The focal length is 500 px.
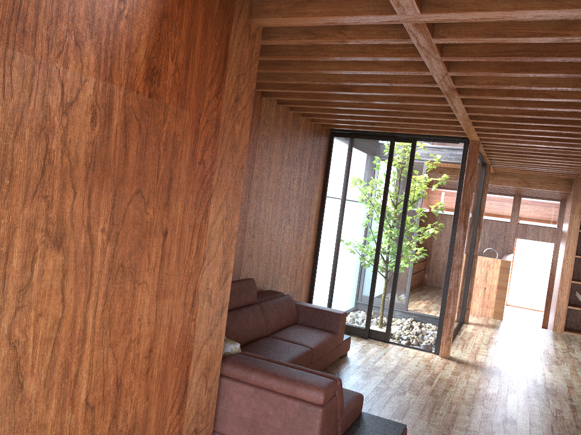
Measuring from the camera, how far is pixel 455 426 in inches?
141

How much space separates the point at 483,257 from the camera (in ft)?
26.0

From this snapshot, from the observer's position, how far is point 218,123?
2294 mm

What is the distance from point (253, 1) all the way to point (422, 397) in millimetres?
3217

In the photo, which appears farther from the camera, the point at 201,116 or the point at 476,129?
the point at 476,129

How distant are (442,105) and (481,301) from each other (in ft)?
16.5

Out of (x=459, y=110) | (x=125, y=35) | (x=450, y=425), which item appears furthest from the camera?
(x=459, y=110)

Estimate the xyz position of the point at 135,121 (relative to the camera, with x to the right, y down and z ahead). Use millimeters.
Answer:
(-589, -358, 1820)

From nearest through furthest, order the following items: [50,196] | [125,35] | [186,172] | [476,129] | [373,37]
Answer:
[50,196] → [125,35] → [186,172] → [373,37] → [476,129]

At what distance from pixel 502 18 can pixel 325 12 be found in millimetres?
755

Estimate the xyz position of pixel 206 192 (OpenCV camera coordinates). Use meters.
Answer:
(-0.42, -0.13, 2.28)

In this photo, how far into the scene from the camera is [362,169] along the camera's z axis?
571 centimetres

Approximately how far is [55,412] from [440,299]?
8.08m

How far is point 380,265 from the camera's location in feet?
18.6

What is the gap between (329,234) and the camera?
5.85 m

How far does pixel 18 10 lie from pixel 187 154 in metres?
0.86

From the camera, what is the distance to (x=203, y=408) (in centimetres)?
251

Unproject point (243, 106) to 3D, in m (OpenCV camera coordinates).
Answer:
(-0.27, -0.56, 2.47)

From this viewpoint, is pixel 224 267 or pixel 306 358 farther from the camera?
pixel 306 358

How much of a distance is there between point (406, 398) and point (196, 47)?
3134 millimetres

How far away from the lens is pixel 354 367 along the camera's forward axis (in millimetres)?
4585

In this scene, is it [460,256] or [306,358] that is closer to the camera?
[306,358]

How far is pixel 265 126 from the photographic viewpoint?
14.6 feet
